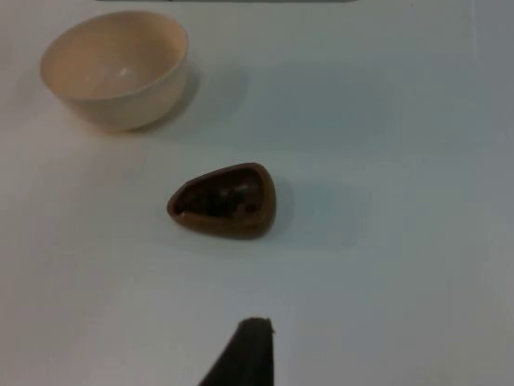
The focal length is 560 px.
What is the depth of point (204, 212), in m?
0.489
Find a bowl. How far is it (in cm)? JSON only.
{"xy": [116, 66], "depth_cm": 62.6}
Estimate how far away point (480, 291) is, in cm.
43.5
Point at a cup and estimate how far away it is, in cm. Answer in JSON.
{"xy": [223, 201], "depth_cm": 49.8}
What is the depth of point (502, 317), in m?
0.420
